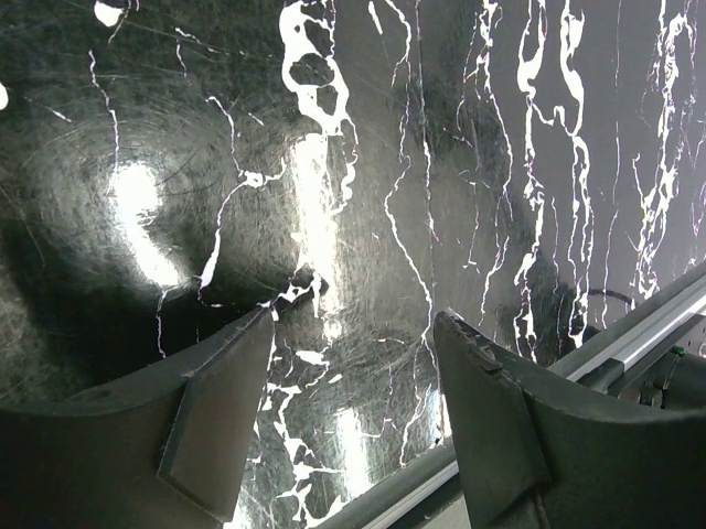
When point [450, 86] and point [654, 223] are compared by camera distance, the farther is point [654, 223].
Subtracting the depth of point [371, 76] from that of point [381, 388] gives 3.0 centimeters.
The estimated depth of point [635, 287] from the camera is 34.3 centimeters.
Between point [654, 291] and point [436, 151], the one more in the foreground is point [436, 151].
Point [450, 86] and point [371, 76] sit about 4.4 centimeters from each other.
